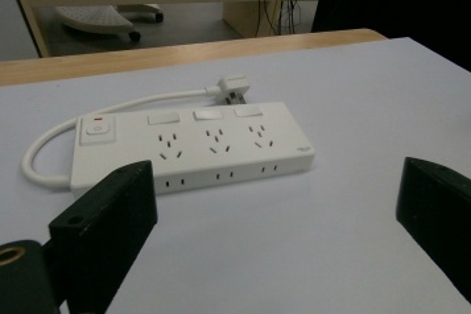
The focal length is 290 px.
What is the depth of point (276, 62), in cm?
45.4
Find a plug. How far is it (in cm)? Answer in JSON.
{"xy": [234, 85], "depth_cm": 32.9}
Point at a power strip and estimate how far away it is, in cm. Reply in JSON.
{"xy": [210, 145], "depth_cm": 26.5}
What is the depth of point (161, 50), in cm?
46.7
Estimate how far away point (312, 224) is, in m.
0.25
